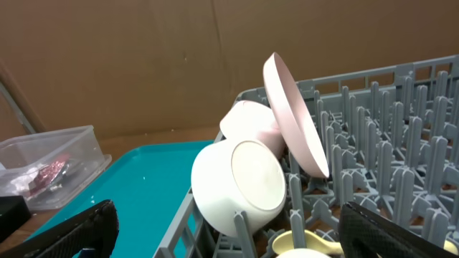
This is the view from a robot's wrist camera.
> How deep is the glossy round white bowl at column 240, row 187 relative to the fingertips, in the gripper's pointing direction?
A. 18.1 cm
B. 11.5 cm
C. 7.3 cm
B. 11.5 cm
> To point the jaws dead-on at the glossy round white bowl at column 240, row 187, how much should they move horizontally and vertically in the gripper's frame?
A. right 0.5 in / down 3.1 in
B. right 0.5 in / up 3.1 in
A. right 0.5 in / down 3.1 in
